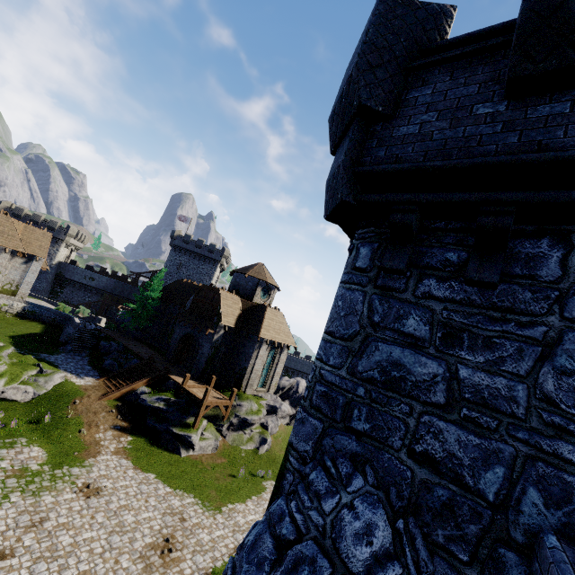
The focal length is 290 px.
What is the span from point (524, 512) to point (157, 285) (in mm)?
40109

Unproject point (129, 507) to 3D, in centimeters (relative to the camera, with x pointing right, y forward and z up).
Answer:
(-829, 1512, -1155)

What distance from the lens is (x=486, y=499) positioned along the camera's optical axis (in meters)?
2.77

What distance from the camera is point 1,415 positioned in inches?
722

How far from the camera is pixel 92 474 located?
16.5 metres

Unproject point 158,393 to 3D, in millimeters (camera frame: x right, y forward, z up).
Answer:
(-10545, 23516, -8708)

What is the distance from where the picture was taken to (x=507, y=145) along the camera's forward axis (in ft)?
10.5

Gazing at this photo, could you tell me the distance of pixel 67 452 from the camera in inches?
691

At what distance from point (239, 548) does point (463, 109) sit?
245 inches

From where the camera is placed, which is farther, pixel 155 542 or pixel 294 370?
pixel 294 370

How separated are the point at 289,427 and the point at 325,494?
3239cm

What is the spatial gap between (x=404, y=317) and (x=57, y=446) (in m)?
23.1

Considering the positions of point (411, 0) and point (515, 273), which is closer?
point (515, 273)

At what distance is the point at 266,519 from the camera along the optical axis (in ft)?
11.8

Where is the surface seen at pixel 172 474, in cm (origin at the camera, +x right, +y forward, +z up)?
(-761, 1895, -1235)

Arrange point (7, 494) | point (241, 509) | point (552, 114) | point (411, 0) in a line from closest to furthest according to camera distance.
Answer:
point (552, 114), point (411, 0), point (7, 494), point (241, 509)

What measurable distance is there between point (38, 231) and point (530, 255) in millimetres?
47535

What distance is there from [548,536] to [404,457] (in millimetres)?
1209

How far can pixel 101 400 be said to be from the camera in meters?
22.3

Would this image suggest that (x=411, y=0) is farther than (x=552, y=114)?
Yes

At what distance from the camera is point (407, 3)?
4.34m

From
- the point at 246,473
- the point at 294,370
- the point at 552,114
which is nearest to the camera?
the point at 552,114

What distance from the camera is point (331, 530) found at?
3041 mm
